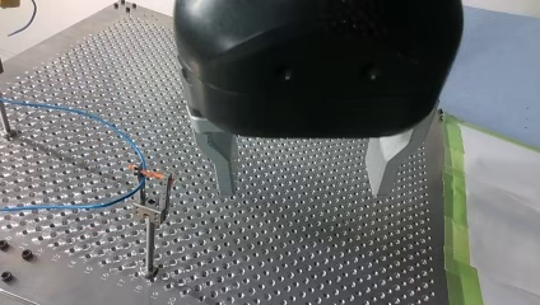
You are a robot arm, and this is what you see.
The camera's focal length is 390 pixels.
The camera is 42.4 cm above the table.
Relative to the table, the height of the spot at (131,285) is 0.0 cm.
